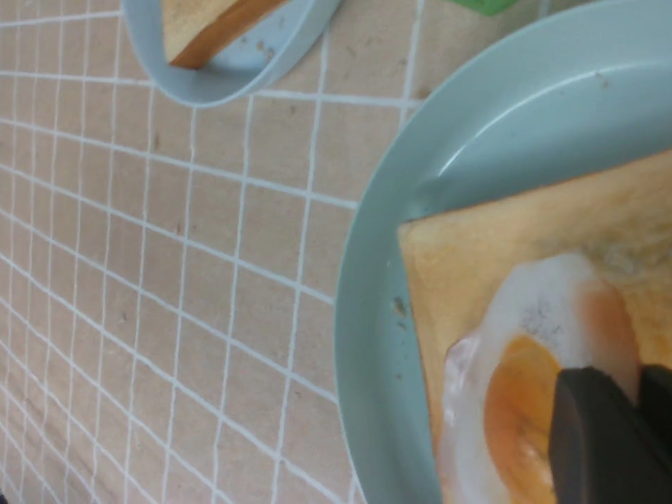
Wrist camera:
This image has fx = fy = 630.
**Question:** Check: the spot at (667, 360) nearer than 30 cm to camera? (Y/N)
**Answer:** Y

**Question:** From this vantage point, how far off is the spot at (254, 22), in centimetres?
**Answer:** 28.4 cm

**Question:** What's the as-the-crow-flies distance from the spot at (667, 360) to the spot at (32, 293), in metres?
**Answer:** 0.517 m

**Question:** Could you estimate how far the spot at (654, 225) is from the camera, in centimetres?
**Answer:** 14.5 cm

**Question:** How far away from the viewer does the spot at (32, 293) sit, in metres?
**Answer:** 0.542 m

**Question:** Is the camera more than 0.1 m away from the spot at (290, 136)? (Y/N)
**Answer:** Y

